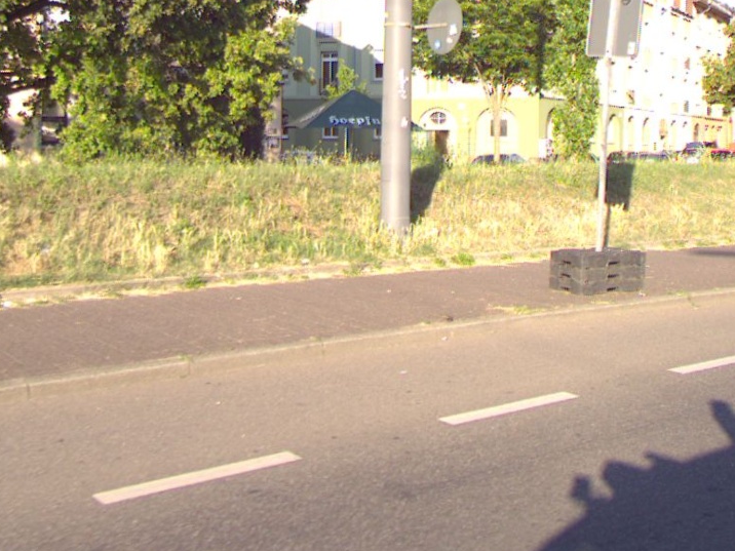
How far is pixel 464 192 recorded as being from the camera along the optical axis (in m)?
12.8

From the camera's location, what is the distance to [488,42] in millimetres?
32051

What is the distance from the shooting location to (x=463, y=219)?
12.1 m

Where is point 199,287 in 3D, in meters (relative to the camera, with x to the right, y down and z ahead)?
(-1.41, 0.10, 8.53)

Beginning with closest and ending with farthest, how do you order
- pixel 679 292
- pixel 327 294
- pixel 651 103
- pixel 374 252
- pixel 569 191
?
pixel 327 294, pixel 679 292, pixel 374 252, pixel 569 191, pixel 651 103

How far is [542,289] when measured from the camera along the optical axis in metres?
8.88

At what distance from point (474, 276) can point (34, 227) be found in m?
4.07

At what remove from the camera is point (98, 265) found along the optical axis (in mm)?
8742

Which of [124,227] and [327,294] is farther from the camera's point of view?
[124,227]

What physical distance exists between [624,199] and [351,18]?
4665 centimetres

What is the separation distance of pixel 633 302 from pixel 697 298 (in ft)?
2.96

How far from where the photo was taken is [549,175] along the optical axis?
1432cm

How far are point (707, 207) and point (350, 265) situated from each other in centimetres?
738

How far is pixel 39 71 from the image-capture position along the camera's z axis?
19392 mm

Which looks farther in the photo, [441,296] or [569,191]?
[569,191]

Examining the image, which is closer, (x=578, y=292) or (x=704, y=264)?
(x=578, y=292)

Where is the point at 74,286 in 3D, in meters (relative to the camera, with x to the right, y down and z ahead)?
(-2.39, 0.08, 8.23)

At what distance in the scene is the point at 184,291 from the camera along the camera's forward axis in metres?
8.41

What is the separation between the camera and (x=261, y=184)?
37.0ft

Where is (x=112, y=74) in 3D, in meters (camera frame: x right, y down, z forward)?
(-4.47, -3.36, 17.30)

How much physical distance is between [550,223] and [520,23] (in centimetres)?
1916

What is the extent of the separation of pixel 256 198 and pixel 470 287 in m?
3.15

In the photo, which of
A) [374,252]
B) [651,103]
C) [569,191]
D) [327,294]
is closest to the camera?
[327,294]
